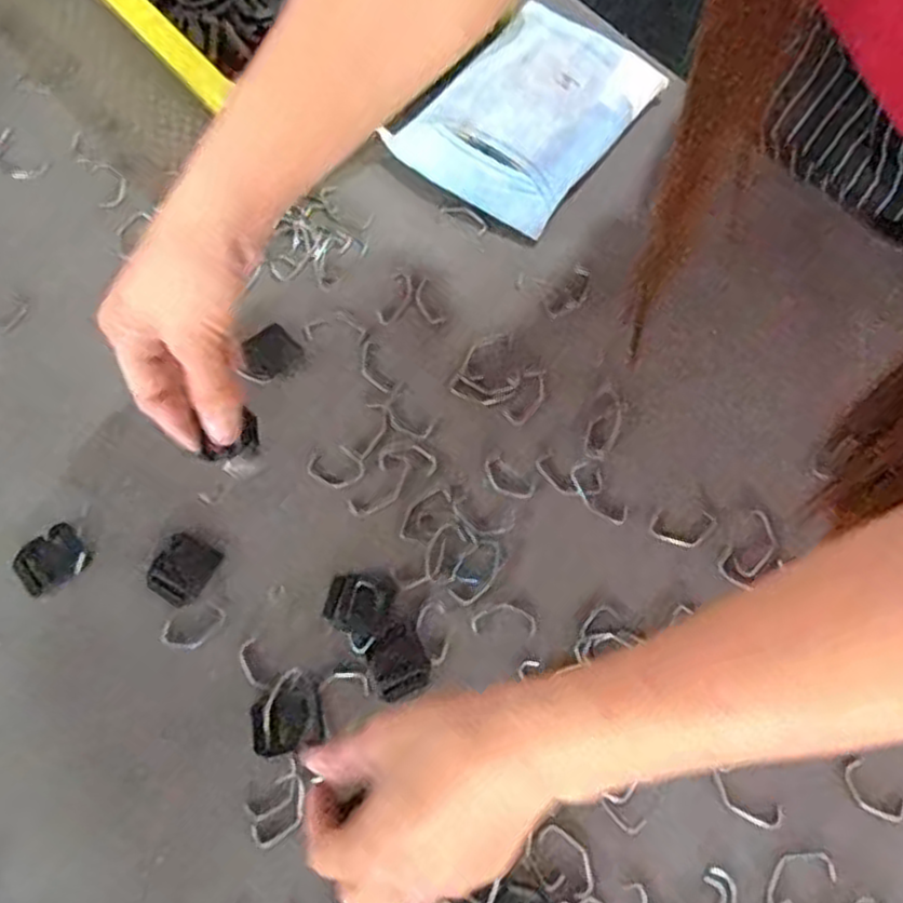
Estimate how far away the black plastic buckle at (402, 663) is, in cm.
41.2
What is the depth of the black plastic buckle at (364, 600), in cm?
42.4
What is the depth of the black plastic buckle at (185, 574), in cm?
42.8
